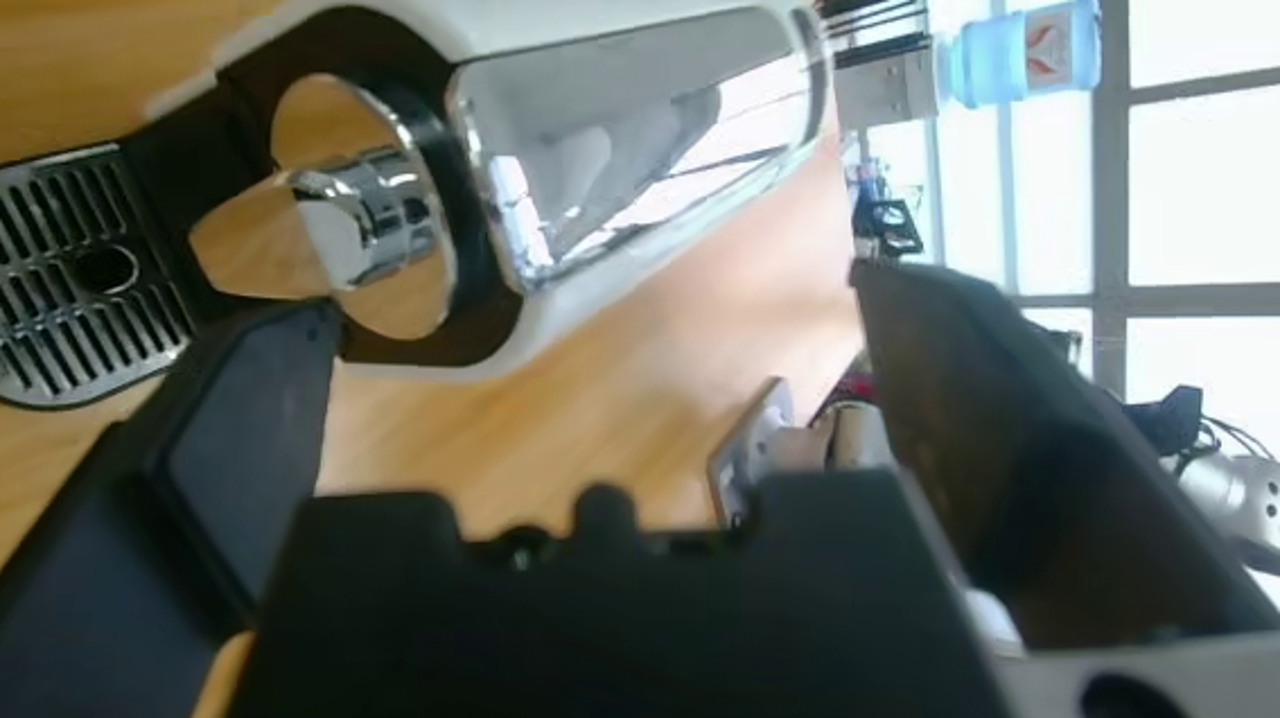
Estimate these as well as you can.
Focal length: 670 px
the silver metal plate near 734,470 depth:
67.6 cm.
